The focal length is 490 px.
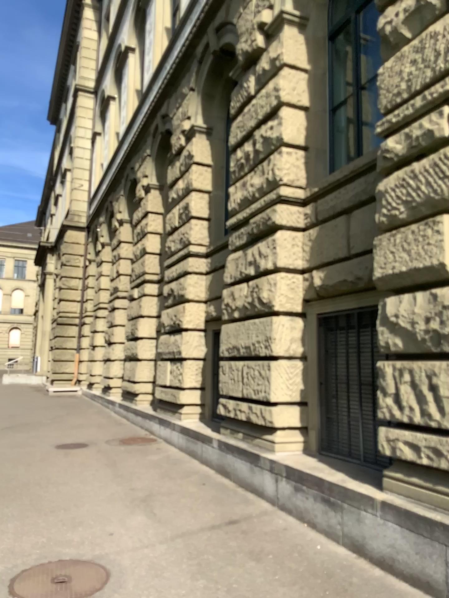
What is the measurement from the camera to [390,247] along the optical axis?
383 centimetres

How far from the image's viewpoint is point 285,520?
4445 millimetres

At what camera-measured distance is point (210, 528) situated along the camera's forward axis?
4.21 meters

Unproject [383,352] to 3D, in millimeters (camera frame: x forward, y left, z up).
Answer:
(3904, -1268, -478)

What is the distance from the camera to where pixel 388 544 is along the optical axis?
3465 mm

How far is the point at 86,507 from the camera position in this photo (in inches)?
181

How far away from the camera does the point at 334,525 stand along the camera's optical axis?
4027mm

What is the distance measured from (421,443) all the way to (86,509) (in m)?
3.02

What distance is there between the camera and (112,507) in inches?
182

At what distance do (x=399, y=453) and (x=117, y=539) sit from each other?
233 centimetres

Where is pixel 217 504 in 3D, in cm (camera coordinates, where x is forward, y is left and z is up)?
(472, 6, -203)

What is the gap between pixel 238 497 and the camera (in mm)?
4910

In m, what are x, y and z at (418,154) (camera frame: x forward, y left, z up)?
(3.81, -1.51, 1.07)

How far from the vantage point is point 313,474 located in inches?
170
